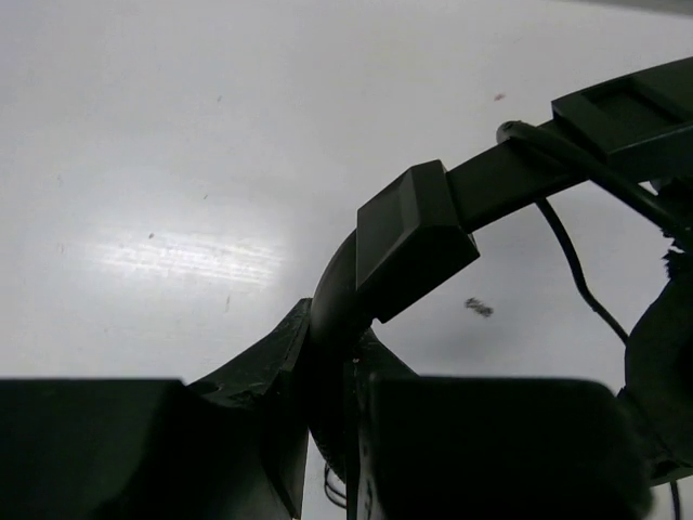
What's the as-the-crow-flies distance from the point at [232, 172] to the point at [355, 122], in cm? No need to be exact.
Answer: Around 12 cm.
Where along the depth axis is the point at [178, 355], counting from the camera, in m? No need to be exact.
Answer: Around 0.39 m.
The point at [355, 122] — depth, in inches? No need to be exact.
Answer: Around 16 in.
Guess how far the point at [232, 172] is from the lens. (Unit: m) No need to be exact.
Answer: Around 0.39 m.
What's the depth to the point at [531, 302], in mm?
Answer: Around 420 mm.
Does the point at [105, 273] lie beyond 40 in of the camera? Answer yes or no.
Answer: No.
